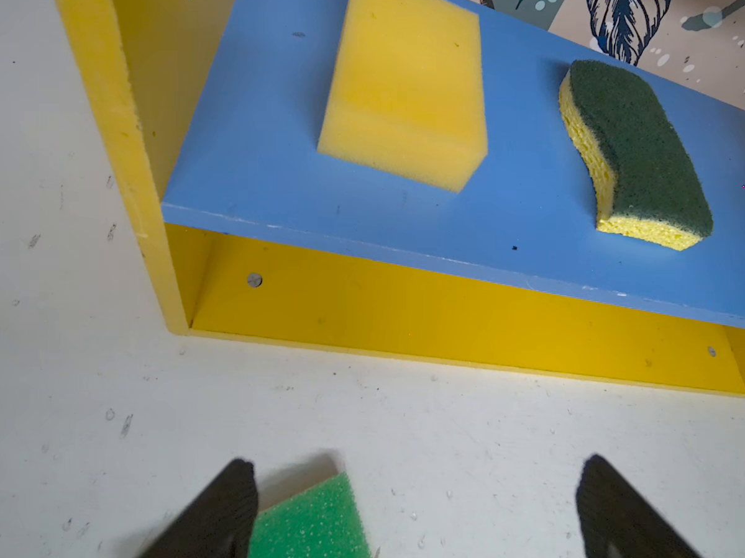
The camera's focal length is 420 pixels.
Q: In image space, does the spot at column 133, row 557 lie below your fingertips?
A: Yes.
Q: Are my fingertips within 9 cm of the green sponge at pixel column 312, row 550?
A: No.
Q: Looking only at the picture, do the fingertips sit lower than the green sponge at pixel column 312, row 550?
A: No.
